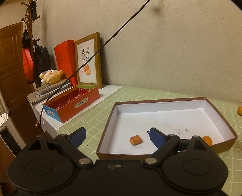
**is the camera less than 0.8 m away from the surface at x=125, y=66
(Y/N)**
Y.

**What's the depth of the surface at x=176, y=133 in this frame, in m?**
0.261 m.

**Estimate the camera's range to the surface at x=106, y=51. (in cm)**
63.7 cm.

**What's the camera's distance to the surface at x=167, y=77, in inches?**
19.5 in.

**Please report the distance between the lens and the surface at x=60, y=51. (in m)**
0.748 m.

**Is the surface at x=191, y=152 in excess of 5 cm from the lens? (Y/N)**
Y.

